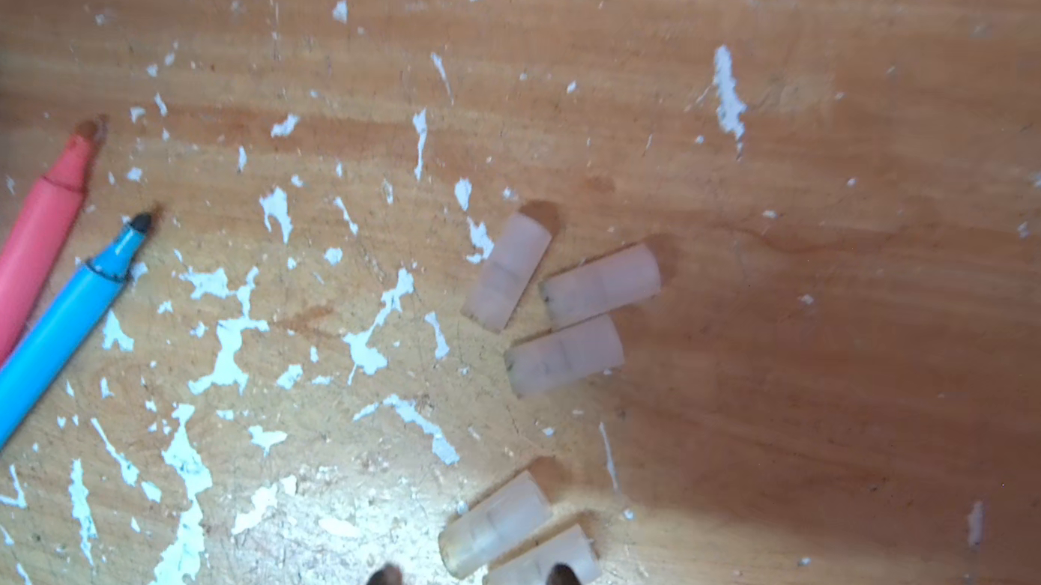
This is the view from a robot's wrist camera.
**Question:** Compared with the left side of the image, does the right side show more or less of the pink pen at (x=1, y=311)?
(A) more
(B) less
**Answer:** (B)

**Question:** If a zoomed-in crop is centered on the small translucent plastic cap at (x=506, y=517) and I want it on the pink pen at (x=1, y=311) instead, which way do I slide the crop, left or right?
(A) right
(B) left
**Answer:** (B)

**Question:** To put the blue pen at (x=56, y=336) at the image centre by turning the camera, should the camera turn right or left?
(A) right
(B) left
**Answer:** (B)

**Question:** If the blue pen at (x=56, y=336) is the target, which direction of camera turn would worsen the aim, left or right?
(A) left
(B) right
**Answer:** (B)

